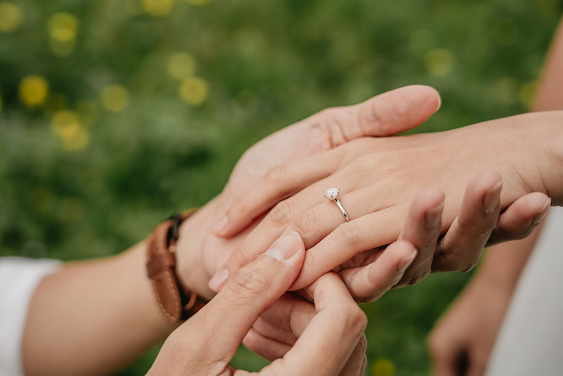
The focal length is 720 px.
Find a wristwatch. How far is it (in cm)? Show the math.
Pixel: (167, 273)
Opposite edges: (162, 223), (176, 321)
Size in the image = sqrt((176 - 162)**2 + (321 - 223)**2) = 99 px
Real size ~ 5.7 cm
Depth = focal length * real size / size in the image = 720 * 5.7 / 99 = 41.5 cm
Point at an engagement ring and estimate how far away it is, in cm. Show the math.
Pixel: (335, 198)
Opposite edges: (328, 188), (349, 220)
Size in the image = sqrt((349 - 328)**2 + (220 - 188)**2) = 38 px
Real size ~ 1.9 cm
Depth = focal length * real size / size in the image = 720 * 1.9 / 38 = 36.0 cm
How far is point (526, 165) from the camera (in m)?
0.32
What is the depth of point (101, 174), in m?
0.56
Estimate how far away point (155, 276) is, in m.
0.41
